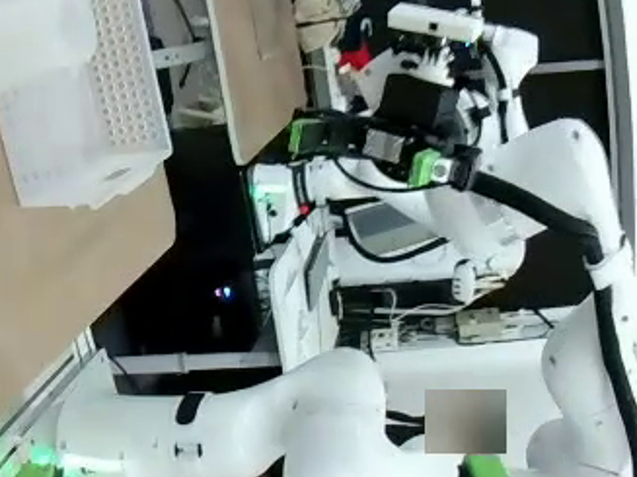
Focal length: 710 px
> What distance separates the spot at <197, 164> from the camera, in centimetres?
195.4
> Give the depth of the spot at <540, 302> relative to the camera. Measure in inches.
185.2
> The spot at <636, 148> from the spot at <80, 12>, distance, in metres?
4.406
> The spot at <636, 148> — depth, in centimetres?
417.8
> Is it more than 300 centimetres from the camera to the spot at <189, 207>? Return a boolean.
false
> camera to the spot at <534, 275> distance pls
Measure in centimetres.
465.5
